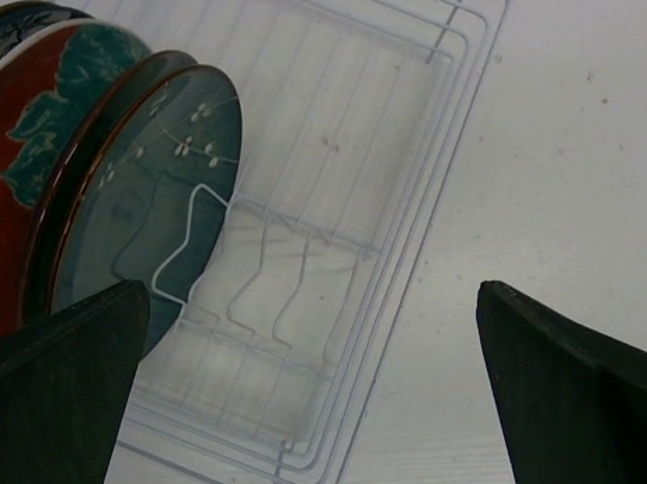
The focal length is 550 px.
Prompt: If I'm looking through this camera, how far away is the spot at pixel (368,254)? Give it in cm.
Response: 46.9cm.

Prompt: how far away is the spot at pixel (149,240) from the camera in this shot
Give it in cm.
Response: 35.0cm.

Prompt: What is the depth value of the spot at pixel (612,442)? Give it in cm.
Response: 7.8cm.

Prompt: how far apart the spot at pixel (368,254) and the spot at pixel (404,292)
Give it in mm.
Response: 44mm.

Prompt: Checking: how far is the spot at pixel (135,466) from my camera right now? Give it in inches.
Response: 17.1in.

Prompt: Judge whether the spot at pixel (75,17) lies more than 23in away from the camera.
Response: No.

